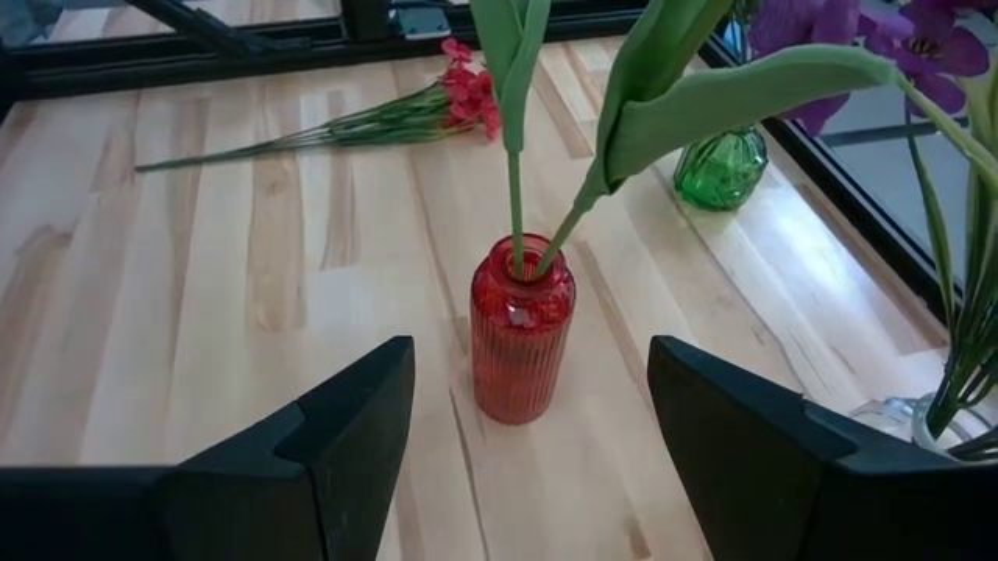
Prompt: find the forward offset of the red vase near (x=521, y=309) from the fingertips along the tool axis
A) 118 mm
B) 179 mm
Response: A)

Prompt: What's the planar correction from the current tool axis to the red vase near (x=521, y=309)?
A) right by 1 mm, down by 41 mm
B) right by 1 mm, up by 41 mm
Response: A)

